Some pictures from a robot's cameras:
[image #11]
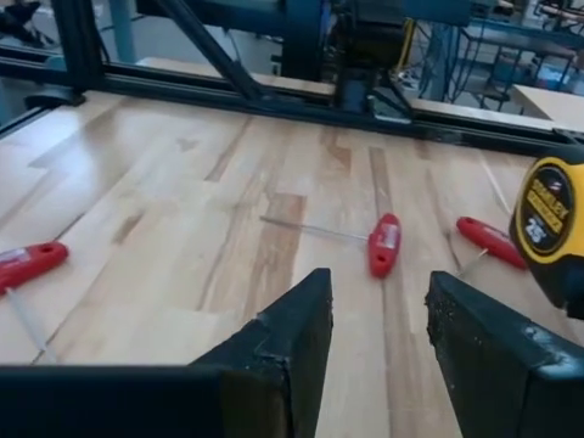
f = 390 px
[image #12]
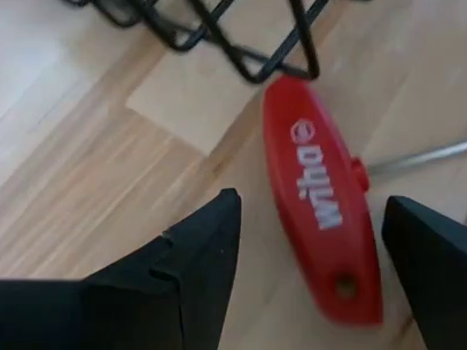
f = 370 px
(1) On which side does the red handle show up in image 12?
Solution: Right
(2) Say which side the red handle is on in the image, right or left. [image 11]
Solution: Left
